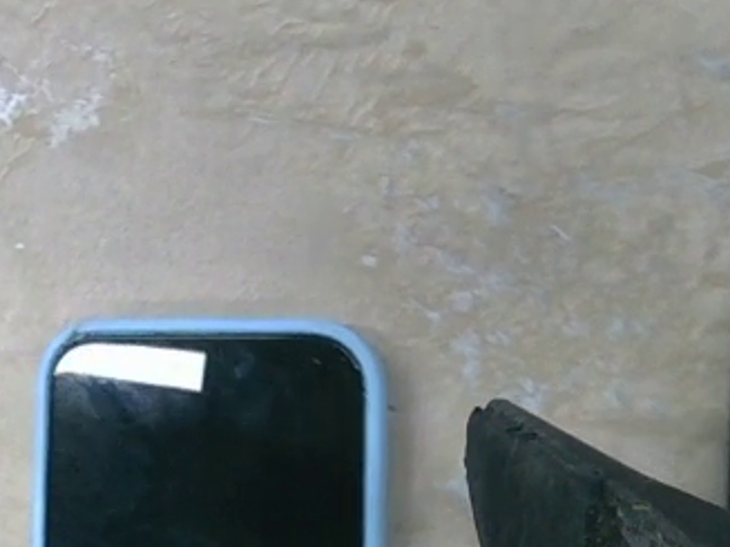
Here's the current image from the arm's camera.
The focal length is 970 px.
1. what is distance of point (340, 478) to the camera
Measure in inches.
7.6 inches
2. the depth at point (588, 52)? Measure in inches.
8.2 inches
3. Tell me the distance from the viewpoint to point (543, 18). Measure in inches.
8.3 inches
4. Work out how far point (195, 275) is from the camera's viewpoint. Measure in inches.
8.4 inches
5. Tell me the distance from the camera to point (510, 81). Measure in inches.
8.2 inches
